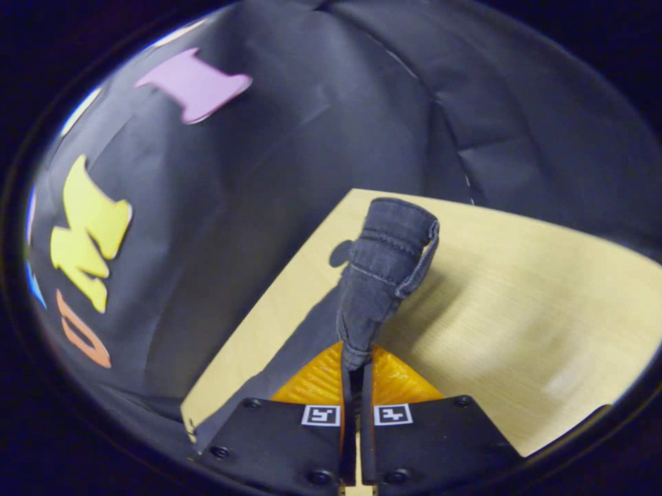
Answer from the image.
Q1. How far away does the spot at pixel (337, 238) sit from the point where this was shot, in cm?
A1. 41.8 centimeters

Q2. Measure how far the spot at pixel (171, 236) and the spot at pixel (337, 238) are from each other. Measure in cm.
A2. 35.6 centimeters

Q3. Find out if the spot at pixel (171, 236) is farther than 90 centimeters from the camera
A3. nope

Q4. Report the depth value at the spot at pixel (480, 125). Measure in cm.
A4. 47.3 centimeters

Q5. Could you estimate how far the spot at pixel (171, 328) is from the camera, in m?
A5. 0.427 meters

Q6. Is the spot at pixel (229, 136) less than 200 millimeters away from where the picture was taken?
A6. nope

